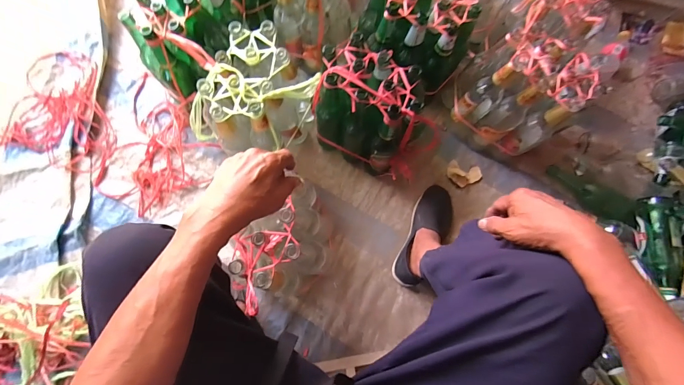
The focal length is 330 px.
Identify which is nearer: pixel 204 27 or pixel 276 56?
pixel 276 56

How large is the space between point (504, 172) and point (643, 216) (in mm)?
305

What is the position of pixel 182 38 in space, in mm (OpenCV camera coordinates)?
(-320, -308, 652)

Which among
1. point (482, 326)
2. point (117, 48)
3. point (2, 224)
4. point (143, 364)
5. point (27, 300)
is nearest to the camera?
point (143, 364)

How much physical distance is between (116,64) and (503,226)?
3.526 feet

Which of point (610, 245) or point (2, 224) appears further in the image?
point (2, 224)

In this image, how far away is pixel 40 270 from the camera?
762 millimetres

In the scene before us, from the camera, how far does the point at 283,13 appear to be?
0.770 m

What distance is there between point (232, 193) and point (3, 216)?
2.862 ft

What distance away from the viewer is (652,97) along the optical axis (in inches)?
36.37

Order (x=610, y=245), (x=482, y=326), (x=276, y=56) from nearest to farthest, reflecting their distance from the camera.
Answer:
(x=610, y=245) < (x=482, y=326) < (x=276, y=56)

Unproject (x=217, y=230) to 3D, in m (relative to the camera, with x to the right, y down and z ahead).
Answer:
(-0.129, 0.039, 0.339)

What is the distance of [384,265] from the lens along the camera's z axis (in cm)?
80.0

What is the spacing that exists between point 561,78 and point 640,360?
55.8 centimetres

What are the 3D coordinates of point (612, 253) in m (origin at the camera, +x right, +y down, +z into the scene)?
(0.270, 0.061, 0.325)

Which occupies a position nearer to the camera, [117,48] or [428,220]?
[428,220]

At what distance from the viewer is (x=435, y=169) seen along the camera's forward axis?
873mm

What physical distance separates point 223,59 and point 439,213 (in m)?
0.590

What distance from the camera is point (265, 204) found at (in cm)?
37.5

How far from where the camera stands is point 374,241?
32.12 inches

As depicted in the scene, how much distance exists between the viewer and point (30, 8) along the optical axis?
43.29 inches

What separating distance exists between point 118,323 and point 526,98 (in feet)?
2.497

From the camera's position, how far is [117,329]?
28.7cm
